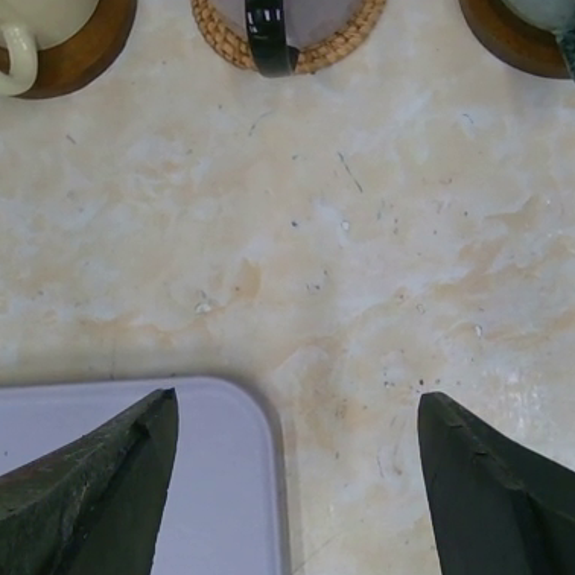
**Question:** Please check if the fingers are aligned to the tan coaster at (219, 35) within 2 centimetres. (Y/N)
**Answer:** N

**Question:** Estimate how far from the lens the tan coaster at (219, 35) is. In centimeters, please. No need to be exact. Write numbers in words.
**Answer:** Thirty-one centimetres

